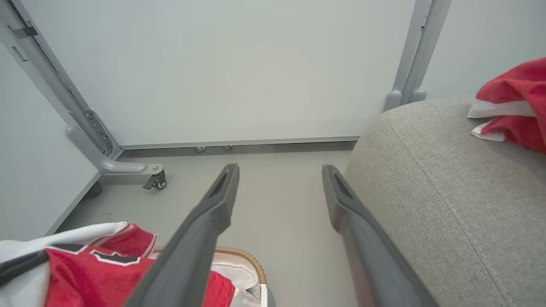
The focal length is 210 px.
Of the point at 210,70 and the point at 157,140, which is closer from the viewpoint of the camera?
the point at 210,70

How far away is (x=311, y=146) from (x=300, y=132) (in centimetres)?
11.6

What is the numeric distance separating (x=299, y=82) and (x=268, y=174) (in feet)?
0.997

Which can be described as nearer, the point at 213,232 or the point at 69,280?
the point at 213,232

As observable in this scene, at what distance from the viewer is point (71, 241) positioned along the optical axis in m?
0.180

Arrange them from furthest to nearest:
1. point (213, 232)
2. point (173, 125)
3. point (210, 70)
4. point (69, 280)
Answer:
point (173, 125)
point (210, 70)
point (69, 280)
point (213, 232)

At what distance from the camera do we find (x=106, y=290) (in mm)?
173

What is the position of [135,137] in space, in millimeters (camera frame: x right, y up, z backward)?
(-489, 56, -733)

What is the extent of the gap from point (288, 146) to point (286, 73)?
303 mm

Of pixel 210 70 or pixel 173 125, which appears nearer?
pixel 210 70

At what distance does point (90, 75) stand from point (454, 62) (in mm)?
991

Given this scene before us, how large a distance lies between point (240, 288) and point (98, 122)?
69.8 centimetres

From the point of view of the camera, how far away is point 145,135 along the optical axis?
0.723 m

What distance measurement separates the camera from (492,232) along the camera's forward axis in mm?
171

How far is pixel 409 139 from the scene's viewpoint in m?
0.280

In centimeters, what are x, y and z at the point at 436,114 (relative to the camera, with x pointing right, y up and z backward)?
(23.2, 5.5, -29.1)

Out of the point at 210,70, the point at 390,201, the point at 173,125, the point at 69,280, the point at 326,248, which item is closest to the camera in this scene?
the point at 69,280

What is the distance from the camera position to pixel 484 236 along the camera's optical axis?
173mm

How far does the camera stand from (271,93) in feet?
1.965

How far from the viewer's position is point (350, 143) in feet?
2.525

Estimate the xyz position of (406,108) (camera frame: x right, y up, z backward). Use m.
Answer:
(0.215, 0.072, -0.333)

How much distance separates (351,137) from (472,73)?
0.348 metres

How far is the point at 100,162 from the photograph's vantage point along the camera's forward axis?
63.3cm
